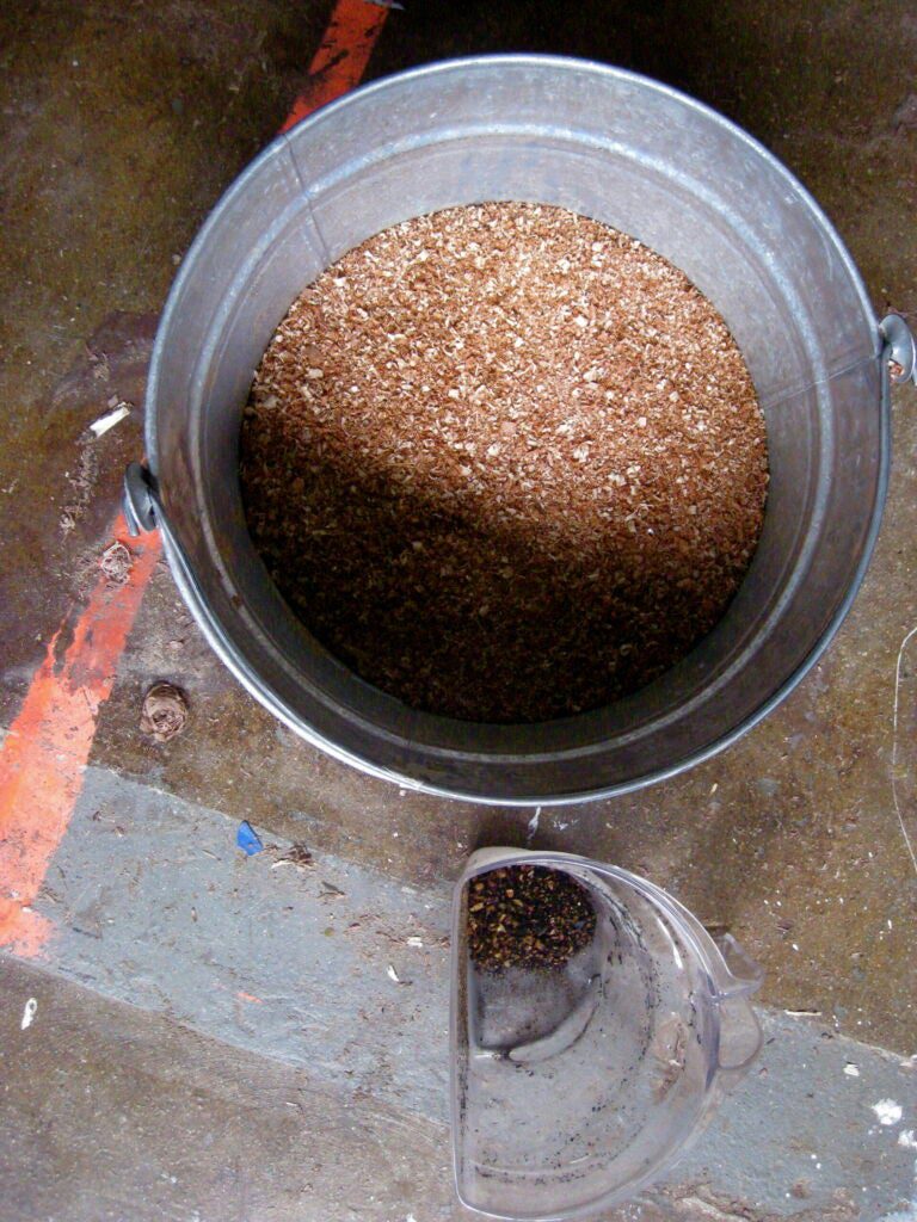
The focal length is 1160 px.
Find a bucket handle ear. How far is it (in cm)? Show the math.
Pixel: (140, 500)
Opposite edges: (136, 462), (143, 530)
Size in pixels = √((143 - 136)² + (530 - 462)²) = 68 px
True size ≈ 3.0 cm
Depth = focal length × true size / size in pixels = 1160 × 3.0 / 68 = 51.2 cm
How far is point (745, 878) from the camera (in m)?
0.71
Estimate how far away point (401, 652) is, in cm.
63.4
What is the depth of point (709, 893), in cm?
71.3
